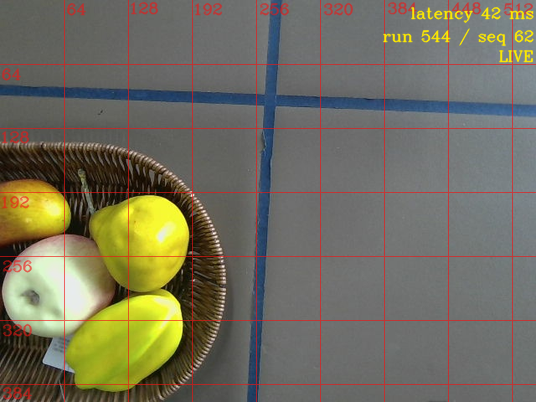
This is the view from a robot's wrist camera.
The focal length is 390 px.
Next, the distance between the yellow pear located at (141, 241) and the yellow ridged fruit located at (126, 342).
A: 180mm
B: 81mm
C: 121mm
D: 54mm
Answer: B
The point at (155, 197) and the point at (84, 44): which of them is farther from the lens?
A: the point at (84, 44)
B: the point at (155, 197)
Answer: A
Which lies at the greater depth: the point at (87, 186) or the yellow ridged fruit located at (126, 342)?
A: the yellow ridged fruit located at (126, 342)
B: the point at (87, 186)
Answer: B
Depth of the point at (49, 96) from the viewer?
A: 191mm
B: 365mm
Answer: B
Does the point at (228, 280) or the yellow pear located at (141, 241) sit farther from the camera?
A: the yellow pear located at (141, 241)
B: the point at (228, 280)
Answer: B
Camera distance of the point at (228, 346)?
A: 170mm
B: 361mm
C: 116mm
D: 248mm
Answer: B
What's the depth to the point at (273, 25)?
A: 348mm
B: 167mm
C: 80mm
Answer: A
